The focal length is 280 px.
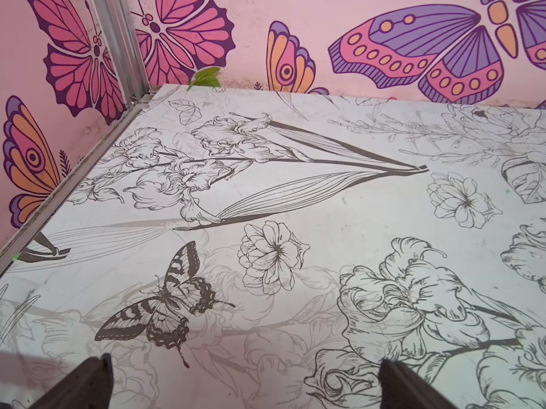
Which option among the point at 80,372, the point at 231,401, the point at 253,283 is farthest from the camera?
the point at 253,283

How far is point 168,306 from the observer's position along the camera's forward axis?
0.192m

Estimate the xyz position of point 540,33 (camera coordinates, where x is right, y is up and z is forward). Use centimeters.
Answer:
(29.0, 17.4, 34.5)

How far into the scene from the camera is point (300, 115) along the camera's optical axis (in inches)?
14.36

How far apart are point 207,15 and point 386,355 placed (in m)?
0.403

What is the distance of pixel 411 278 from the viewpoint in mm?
215

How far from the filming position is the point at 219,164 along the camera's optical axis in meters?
0.299

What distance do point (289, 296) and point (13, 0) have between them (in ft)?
1.246

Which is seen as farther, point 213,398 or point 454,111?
point 454,111

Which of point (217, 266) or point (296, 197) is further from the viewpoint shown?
point (296, 197)

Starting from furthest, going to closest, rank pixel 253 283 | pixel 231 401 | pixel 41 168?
pixel 41 168 > pixel 253 283 > pixel 231 401

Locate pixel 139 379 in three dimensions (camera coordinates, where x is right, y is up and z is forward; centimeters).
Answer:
(-8.1, -9.9, 16.1)

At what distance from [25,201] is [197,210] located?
0.211 meters

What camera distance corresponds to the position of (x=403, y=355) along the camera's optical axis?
0.587 ft

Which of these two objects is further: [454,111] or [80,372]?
[454,111]

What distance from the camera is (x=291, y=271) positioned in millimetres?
216

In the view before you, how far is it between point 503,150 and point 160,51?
1.450 feet

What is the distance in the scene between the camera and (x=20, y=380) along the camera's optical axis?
15.6 centimetres

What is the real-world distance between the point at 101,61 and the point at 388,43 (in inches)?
15.07

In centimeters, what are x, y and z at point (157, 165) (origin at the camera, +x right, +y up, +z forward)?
(-12.5, 3.9, 29.6)

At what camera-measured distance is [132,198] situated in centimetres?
26.3

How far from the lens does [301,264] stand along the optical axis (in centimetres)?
22.0

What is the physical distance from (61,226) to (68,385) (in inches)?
8.57
